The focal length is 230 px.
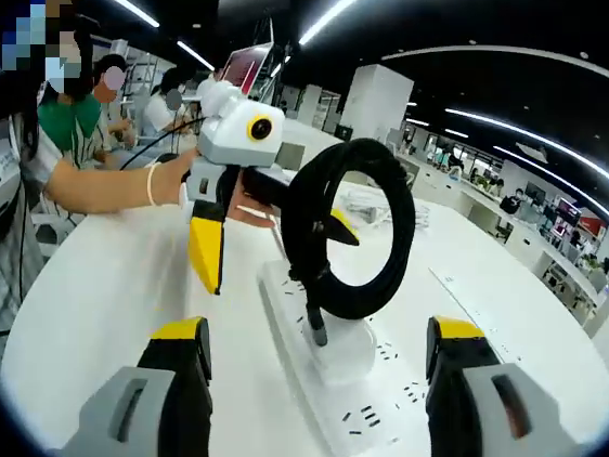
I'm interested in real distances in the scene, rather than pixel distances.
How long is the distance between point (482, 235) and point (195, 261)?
94.5 centimetres

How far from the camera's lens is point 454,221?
72.6 cm

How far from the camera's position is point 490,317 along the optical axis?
26.7 centimetres

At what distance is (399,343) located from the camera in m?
0.21

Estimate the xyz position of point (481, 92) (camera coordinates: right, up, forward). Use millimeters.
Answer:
(3252, 2531, 2706)

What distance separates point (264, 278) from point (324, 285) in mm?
142

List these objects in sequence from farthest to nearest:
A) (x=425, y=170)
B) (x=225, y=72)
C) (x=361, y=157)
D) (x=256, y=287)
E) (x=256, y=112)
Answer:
1. (x=425, y=170)
2. (x=225, y=72)
3. (x=256, y=287)
4. (x=256, y=112)
5. (x=361, y=157)

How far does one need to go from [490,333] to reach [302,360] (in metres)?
0.30

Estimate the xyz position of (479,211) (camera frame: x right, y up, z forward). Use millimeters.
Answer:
(2104, 191, 2167)

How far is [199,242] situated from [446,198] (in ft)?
8.98

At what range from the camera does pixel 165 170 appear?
0.24 meters

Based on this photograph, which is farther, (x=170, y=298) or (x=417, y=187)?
(x=417, y=187)

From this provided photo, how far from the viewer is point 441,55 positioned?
2.43 m

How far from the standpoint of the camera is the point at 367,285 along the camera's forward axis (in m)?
0.13

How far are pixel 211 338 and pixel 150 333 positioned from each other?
59 millimetres

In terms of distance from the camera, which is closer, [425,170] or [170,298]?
[170,298]

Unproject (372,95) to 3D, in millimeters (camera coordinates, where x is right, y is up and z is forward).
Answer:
(1338, 2691, 3923)

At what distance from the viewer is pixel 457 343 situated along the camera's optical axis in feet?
0.24

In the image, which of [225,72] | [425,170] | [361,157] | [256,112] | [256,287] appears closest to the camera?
[361,157]

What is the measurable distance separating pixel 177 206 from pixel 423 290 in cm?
41.5

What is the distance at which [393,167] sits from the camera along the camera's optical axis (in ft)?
0.41

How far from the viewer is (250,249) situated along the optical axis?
303mm

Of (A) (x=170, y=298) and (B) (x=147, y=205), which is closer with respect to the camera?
(A) (x=170, y=298)
